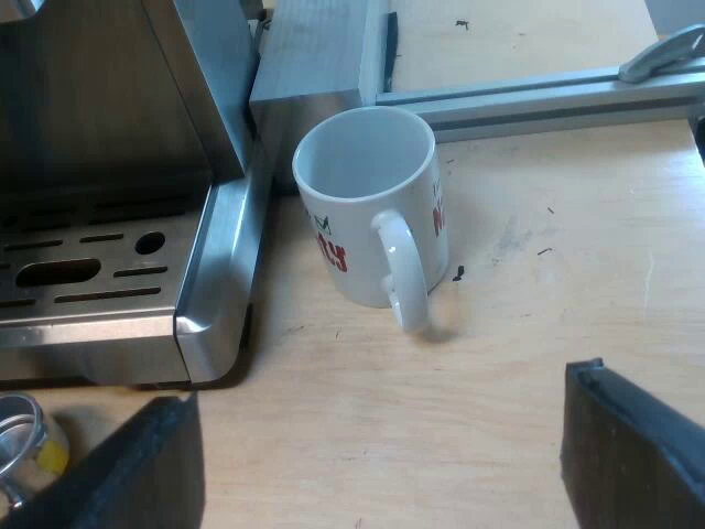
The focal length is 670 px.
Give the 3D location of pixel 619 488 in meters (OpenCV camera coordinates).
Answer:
(0.035, 0.029, 0.092)

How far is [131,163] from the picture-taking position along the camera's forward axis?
44.6 cm

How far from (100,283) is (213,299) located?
71 mm

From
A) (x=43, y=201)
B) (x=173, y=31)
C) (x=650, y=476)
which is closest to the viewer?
(x=650, y=476)

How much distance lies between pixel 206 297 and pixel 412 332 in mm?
118

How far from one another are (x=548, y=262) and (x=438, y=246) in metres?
0.07

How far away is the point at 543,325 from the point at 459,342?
49 mm

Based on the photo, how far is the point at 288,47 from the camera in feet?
1.63

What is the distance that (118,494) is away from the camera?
3.11 inches

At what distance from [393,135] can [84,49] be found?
183 mm

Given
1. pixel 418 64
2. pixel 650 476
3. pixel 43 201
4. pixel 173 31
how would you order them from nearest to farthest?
pixel 650 476 < pixel 173 31 < pixel 43 201 < pixel 418 64

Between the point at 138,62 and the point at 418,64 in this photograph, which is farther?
the point at 418,64

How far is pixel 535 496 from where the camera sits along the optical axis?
32.8cm

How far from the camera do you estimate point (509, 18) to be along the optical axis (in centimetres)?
62.3

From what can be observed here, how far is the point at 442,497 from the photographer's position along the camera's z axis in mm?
336

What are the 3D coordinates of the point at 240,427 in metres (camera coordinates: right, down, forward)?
(-0.069, 0.086, 0.384)

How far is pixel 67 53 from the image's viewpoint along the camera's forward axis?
386 mm

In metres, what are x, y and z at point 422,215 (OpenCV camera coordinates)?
(0.034, -0.034, 0.377)

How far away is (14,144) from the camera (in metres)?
0.44

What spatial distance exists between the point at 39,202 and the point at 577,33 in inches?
17.84

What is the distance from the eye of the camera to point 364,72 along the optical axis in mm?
477

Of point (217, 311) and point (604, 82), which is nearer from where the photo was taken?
point (217, 311)

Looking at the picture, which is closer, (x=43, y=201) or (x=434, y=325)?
(x=434, y=325)
